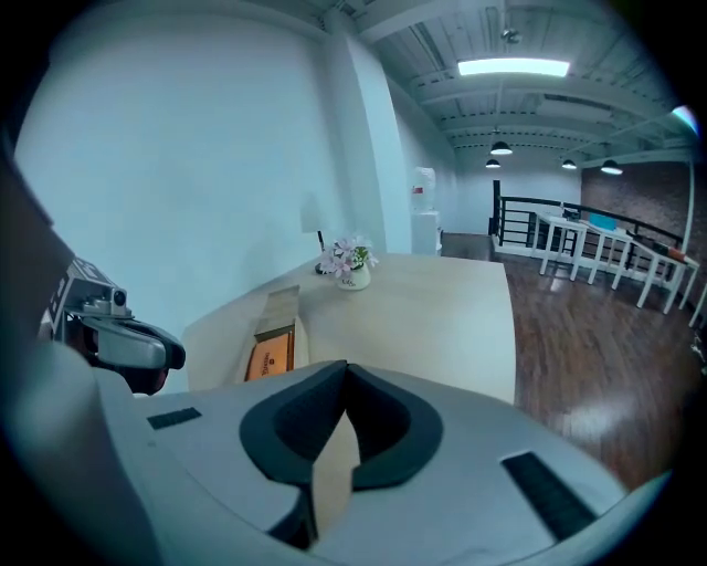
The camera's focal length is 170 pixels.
How far does the camera sit from pixel 433,176? Use cm. No need to be exact.
145 cm.
Which one is closer to the lens, pixel 232,350 or pixel 468,250, in this image?
Pixel 232,350.
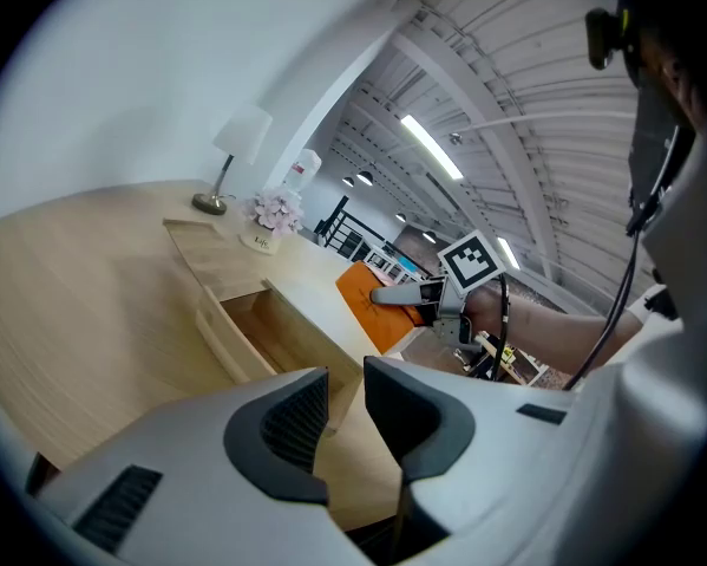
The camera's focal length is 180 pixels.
How far does the camera sit from pixel 348,114? Use cm. No need to be exact.
311 cm.
Which one is closer to the lens, pixel 443,132 or pixel 482,207, in this image?
Pixel 443,132.
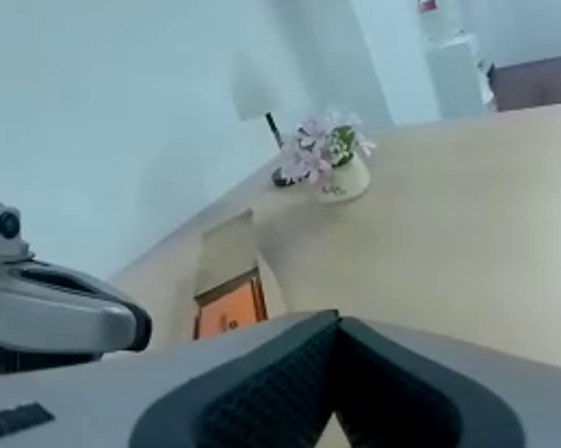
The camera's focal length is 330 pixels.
How far does the camera sit from pixel 364,204? Use cm. No need to be exact.
63 cm.
Which one is closer to the lens, pixel 226,109 or pixel 284,130, in this image?
Pixel 226,109.
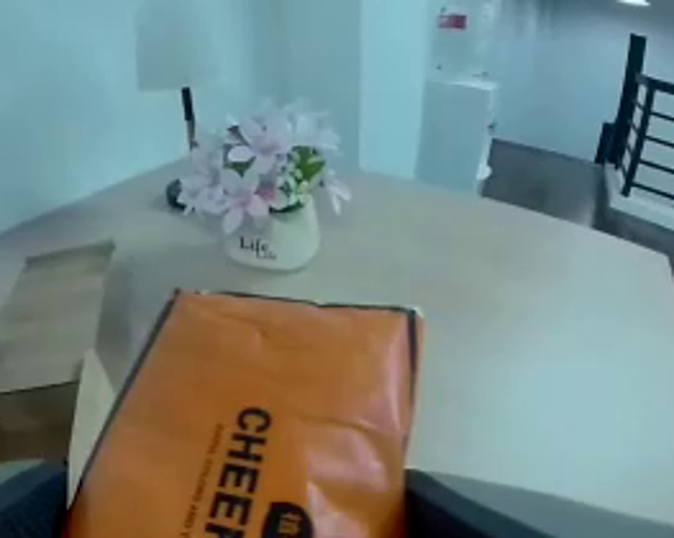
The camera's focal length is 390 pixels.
How far does the camera sit from pixel 103,493? Use cm. No need to be exact.
8 cm.
Which one is closer to the lens, pixel 216,103 or pixel 49,395, in this image?
Pixel 49,395.
